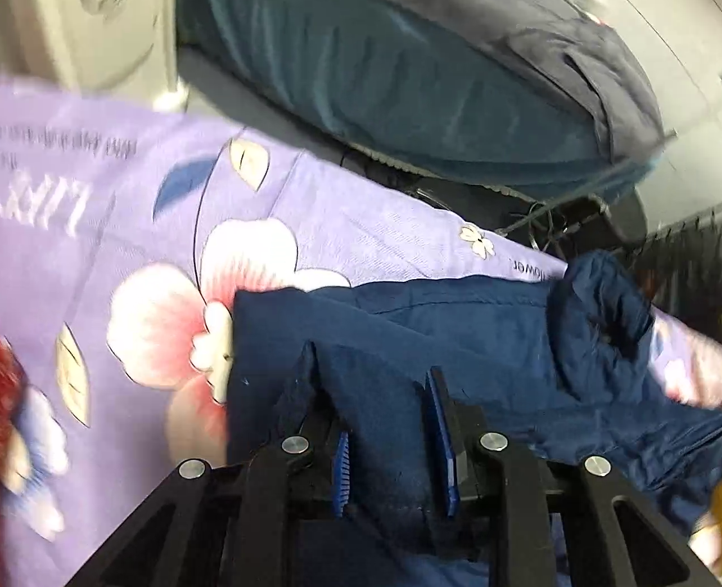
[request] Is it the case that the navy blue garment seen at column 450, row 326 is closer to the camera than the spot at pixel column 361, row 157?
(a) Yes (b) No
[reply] (a)
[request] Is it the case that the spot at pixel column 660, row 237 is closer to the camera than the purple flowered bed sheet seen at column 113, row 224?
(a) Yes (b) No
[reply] (b)
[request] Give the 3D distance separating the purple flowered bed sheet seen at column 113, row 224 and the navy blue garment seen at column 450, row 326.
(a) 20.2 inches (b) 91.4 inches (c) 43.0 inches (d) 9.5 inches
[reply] (d)
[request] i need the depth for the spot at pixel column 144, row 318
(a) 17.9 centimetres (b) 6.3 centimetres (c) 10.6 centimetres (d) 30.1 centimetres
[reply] (a)
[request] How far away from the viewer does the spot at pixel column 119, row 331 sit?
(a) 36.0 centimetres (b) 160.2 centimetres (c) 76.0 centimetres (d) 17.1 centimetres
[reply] (d)
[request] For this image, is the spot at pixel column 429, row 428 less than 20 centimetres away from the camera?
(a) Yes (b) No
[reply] (a)
